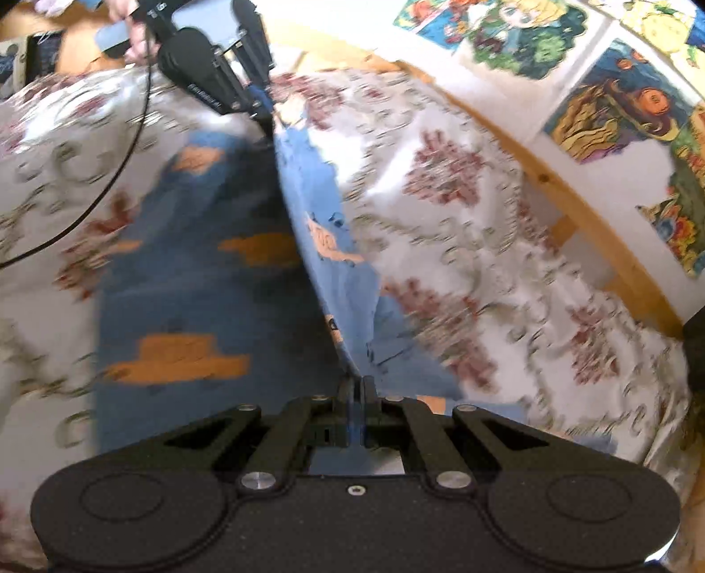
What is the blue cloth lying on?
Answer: A floral bedspread
the depth at the bedspread at pixel (486, 246)?
Answer: 47.2 cm
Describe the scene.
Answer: A blue cloth with orange vehicle shapes lies on a bed with a pale floral cover, and part of it is lifted by a black gripper at the upper left. Another black gripper fills the bottom of the view. Colourful pictures hang on the wall behind the wooden bed rail.
If I'm looking through this camera, how far away is the spot at pixel (197, 274)?
Answer: 25.0 cm
Compute the depth of the frame rail at pixel (589, 211) in camera coordinates.
Answer: 58.9 cm
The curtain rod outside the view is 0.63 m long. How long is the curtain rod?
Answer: The curtain rod is 0.63 m long.
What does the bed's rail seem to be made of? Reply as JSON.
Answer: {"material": "wood"}
